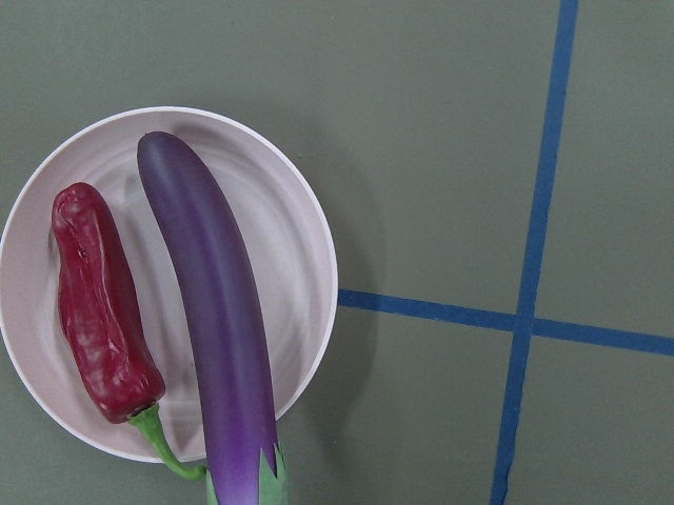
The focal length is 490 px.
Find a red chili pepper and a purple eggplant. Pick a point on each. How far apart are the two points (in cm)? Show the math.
Red chili pepper: pixel (100, 317), depth: about 26.7 cm
Purple eggplant: pixel (216, 317), depth: about 24.7 cm
Gap across the image: about 6.8 cm
Depth gap = 26.7 - 24.7 = 2.0 cm
Distance = sqrt(gap across the image^2 + depth gap^2) = sqrt(6.8^2 + 2.0^2) = 7.1 cm
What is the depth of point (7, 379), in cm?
31.4
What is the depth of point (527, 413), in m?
0.280
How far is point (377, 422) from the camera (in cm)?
28.8
